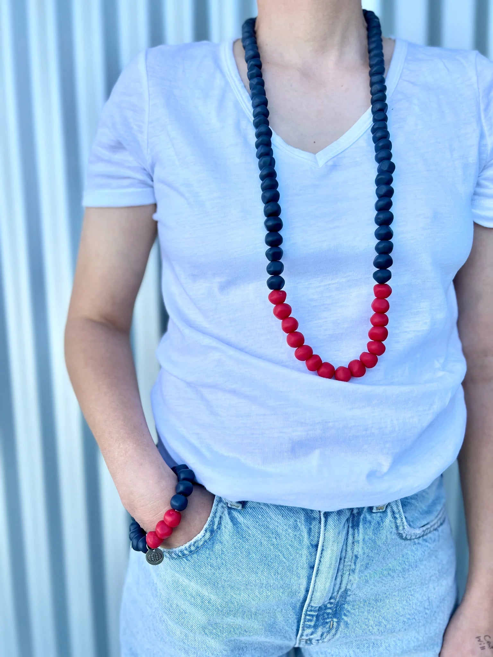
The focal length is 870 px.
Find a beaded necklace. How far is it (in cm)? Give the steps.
Pixel: (275, 209)
Endpoints: (341, 379), (365, 12)
Apparent size = sqrt((365 - 341)**2 + (379 - 12)**2) = 368 px
True size ~ 38.3 cm
Distance from the camera = focal length * true size / apparent size = 870 * 38.3 / 368 = 90.5 cm
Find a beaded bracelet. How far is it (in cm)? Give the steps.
Pixel: (167, 521)
Endpoints: (146, 559), (192, 470)
Apparent size = sqrt((192 - 146)**2 + (559 - 470)**2) = 100 px
True size ~ 10.6 cm
Distance from the camera = focal length * true size / apparent size = 870 * 10.6 / 100 = 92.2 cm
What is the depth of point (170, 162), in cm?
92.9
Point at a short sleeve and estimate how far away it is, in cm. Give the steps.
Pixel: (121, 145)
Endpoints: (112, 206), (142, 50)
Apparent size = sqrt((142 - 112)**2 + (206 - 50)**2) = 159 px
True size ~ 17.5 cm
Distance from the camera = focal length * true size / apparent size = 870 * 17.5 / 159 = 95.8 cm
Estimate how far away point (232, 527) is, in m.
0.918
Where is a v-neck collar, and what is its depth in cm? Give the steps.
Pixel: (346, 136)
Endpoints: (238, 99), (388, 99)
Apparent size = 388 - 238 = 150 px
True size ~ 16.2 cm
Distance from the camera = focal length * true size / apparent size = 870 * 16.2 / 150 = 94.0 cm
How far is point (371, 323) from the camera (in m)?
0.913
